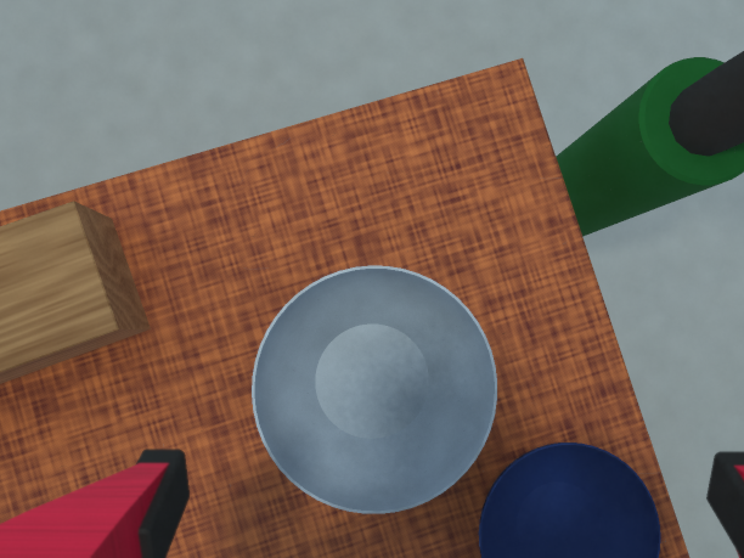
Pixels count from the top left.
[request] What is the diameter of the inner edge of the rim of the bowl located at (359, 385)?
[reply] 14.1 cm
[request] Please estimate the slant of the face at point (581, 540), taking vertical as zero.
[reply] 90°
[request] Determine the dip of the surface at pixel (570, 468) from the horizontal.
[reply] 26°
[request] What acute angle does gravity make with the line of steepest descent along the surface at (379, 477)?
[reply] 37°
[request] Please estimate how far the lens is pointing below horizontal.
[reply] 86°
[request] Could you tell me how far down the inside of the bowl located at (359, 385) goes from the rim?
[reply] 5.9 cm
